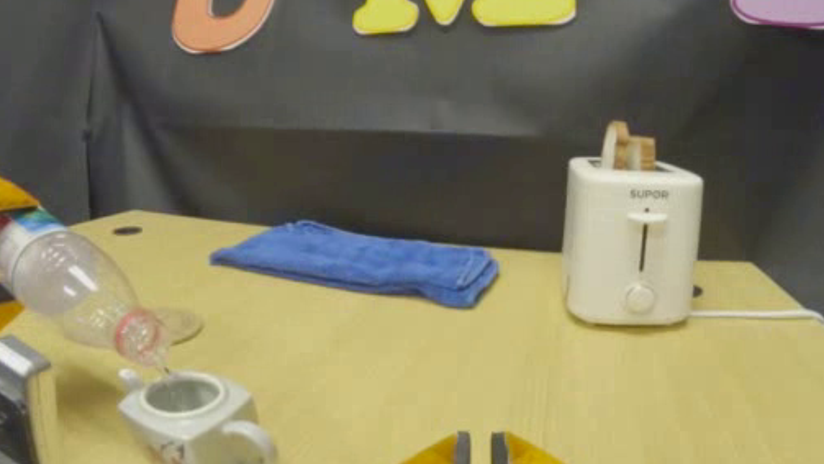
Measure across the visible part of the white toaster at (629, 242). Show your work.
Real size ≈ 12.7 cm
Endpoints: (565, 238), (697, 248)
Size in pixels = √((697 − 565)² + (248 − 238)²) = 132 px
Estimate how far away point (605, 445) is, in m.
0.286
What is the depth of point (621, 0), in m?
0.608
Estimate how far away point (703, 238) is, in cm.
67.6
